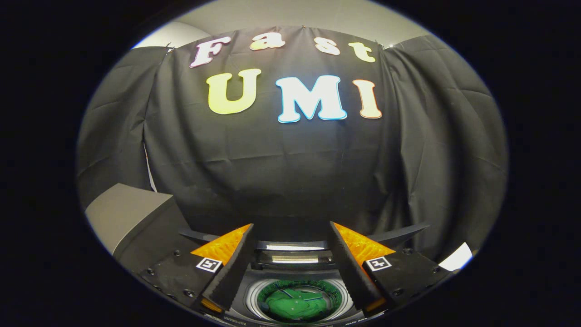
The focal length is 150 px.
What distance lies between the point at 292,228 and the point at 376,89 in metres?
1.134

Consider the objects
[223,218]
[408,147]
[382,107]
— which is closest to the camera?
[408,147]

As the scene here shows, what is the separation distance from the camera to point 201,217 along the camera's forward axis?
31.32 inches

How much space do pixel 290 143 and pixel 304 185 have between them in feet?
0.887

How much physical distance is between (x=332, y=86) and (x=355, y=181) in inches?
25.12

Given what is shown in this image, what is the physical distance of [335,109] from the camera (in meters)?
0.711

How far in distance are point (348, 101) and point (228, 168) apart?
30.96 inches

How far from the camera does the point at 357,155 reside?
2.559 ft

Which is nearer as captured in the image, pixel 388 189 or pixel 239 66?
pixel 239 66

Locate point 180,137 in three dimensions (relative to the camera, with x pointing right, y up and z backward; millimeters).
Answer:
(-658, 211, -657)

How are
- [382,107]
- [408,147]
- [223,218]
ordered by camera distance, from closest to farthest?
[408,147] → [382,107] → [223,218]

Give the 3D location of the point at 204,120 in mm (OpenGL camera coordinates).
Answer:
(-496, 314, -673)

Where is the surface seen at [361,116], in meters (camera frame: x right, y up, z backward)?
(0.380, 0.340, -0.730)

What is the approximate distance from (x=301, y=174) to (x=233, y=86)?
69.4cm

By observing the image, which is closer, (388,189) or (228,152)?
(228,152)

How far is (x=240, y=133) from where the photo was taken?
28.44 inches

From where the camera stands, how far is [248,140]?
2.404ft

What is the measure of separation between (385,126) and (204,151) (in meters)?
1.071

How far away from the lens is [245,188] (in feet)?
2.561

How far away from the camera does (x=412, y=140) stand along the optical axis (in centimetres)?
62.1

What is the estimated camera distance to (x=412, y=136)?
2.037ft

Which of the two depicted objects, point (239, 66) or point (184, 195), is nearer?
point (239, 66)

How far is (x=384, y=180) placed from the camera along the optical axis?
82.1 cm
